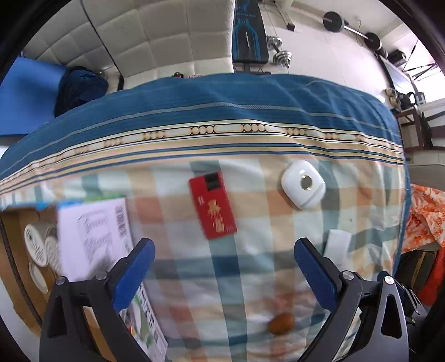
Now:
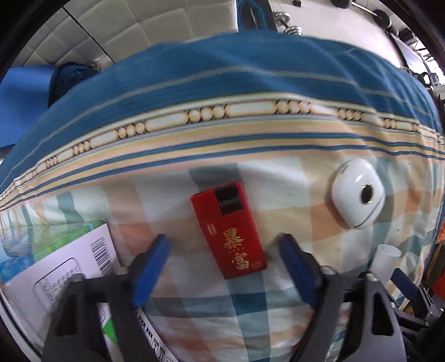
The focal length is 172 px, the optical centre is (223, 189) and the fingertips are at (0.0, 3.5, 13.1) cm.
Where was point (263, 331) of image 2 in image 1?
[238, 298]
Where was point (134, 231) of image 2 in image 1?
[146, 203]
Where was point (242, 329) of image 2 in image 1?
[220, 295]
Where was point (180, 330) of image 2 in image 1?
[170, 296]
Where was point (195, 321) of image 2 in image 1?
[183, 285]
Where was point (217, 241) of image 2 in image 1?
[204, 208]
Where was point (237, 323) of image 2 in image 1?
[216, 288]
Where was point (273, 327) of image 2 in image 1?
[246, 296]
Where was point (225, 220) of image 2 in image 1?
[210, 194]
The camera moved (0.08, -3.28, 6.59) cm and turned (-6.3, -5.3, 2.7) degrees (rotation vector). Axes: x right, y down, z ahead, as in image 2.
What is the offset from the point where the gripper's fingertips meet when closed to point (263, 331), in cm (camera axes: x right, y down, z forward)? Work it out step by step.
Same point in image 1: (238, 298)
Lens distortion: too large to triangulate
Depth ≈ 13.1 cm
Right of the camera ≈ 4.2 cm
Down from the camera ≈ 14.9 cm
Offset = (right, down, depth) - fingertips = (4.2, 14.9, 13.1) - (0.0, 3.5, 13.1) = (4.2, 11.4, 0.0) cm
Between the fingers? no
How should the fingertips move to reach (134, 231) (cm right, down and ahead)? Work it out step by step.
Same point in image 1: (146, 203)
Lens distortion: too large to triangulate
Depth ≈ 11.5 cm
Right of the camera ≈ -6.8 cm
Down from the camera ≈ 3.2 cm
Offset = (right, down, depth) - fingertips = (-6.8, 3.2, 11.5) - (0.0, 3.5, 13.1) = (-6.8, -0.3, -1.6) cm
Between the fingers? no
